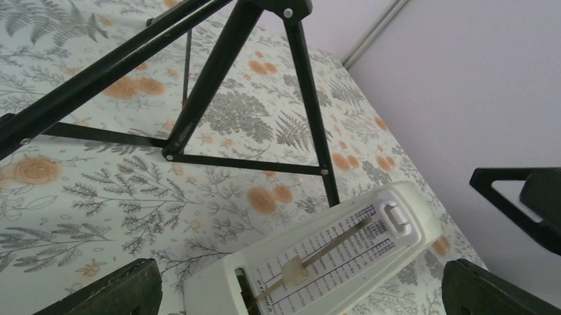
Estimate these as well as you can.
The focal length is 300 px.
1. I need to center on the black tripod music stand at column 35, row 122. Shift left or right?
Left
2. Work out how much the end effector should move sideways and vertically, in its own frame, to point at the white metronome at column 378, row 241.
Right by 4.4 cm / down by 3.9 cm
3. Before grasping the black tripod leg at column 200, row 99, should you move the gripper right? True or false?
False
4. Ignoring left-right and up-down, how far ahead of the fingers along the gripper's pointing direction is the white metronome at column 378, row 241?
6.5 cm
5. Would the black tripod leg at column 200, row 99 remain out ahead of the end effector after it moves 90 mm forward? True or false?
True
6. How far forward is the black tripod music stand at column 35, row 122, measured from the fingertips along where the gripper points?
7.3 cm
